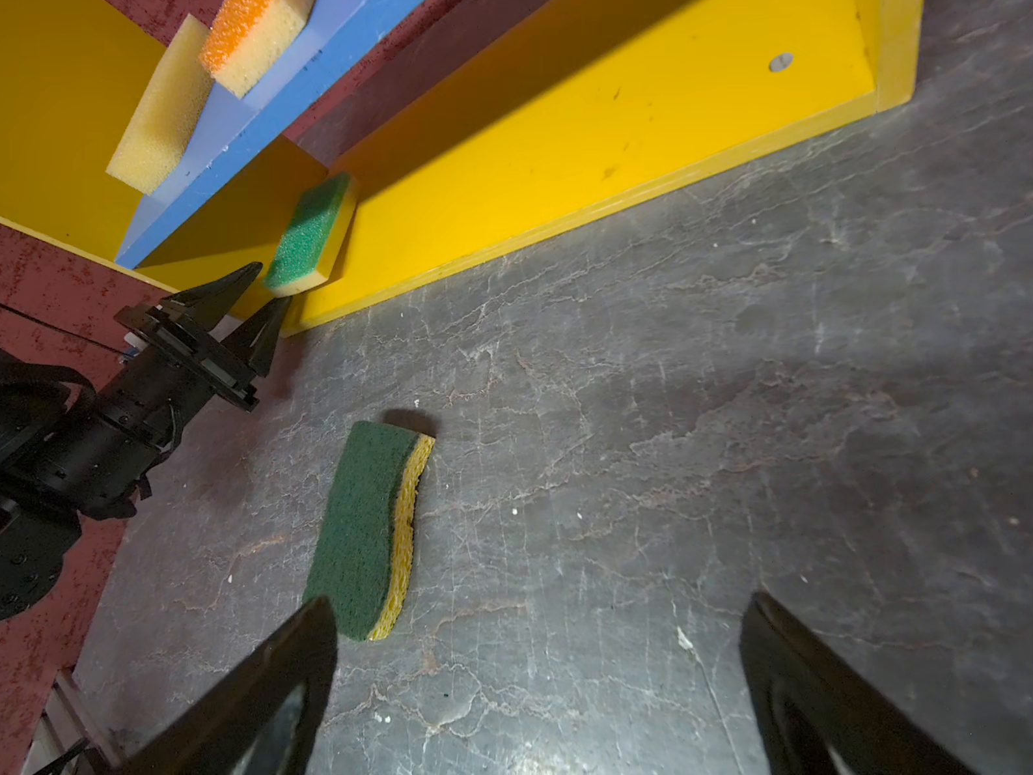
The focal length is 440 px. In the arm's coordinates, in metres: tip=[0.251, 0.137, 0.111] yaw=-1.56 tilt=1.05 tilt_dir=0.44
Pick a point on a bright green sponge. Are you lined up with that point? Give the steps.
Bright green sponge: pixel (310, 233)
Where the gripper would land if lowered vertically: (688, 617)
Offset right in the image ≈ -0.297 m
Offset up in the image ≈ 0.298 m
Image right, in the arm's axes = (cos(yaw), sin(yaw)) = (cos(-1.56), sin(-1.56)) = (0.011, -1.000)
Image up, in the arm's axes = (-sin(yaw), cos(yaw)) = (1.000, 0.011)
Move = offset right · image right + offset up · image up = -0.297 · (0.011, -1.000) + 0.298 · (1.000, 0.011) = (0.295, 0.300) m
Goal = tip + move = (0.251, 0.137) + (0.295, 0.300) = (0.546, 0.437) m
Distance to move = √(0.295² + 0.300²) = 0.421 m
Lined up (within 0.02 m)? 0.421 ≥ 0.02, so no
